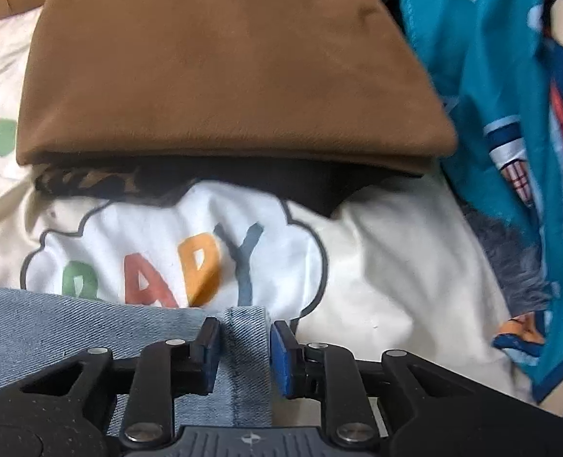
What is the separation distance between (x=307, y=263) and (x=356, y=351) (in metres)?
0.06

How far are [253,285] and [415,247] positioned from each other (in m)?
0.11

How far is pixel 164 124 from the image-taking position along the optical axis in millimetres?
184

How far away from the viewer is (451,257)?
0.24 m

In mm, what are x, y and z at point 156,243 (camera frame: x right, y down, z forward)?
(-71, 9, 196)

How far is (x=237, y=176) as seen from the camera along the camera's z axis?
0.21 metres

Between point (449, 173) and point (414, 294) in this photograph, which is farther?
point (449, 173)

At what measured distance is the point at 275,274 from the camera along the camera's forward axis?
0.674 ft

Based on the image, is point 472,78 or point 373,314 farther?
point 472,78

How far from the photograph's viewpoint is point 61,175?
0.19 metres

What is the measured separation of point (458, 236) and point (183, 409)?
0.23 metres

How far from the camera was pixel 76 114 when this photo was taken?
180mm

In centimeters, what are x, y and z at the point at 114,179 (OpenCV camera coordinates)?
(-9.9, -3.0, 19.6)

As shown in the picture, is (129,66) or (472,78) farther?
(472,78)

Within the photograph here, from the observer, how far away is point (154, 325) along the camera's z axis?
139 mm

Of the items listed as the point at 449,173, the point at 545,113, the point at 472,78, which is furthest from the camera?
the point at 449,173

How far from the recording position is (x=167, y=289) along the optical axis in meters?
0.18

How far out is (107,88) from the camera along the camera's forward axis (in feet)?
0.60

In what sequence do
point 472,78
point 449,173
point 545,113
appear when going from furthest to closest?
1. point 449,173
2. point 472,78
3. point 545,113

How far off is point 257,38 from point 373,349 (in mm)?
190

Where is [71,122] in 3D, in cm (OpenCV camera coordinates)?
(-12.3, -6.5, 17.9)

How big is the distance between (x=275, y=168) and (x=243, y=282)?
6.8 cm

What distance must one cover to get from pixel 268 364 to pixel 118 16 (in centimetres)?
22.8
